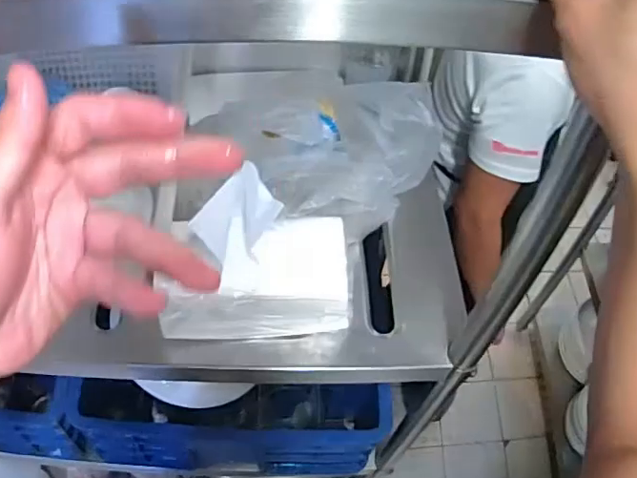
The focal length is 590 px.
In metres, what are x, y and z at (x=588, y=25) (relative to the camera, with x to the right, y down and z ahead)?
(0.135, -0.099, 0.250)

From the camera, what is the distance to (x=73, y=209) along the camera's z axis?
23.8 cm

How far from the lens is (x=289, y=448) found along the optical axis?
90.3 cm

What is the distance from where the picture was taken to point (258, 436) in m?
0.875

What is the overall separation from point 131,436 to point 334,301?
460mm

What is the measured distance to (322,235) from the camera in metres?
0.637

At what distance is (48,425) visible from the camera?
0.820 metres

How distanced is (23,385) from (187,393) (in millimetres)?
307

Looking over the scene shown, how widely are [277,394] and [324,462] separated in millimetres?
147

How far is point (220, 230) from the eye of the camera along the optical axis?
55.3 centimetres

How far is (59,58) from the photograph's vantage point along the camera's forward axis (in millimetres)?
828

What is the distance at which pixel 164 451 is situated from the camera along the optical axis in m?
0.898

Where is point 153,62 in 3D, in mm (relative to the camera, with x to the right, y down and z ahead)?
(-243, -270, 840)

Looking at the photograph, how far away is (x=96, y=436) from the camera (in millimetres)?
857

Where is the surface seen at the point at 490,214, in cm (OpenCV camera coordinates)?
(27.1, -3.8, 89.7)
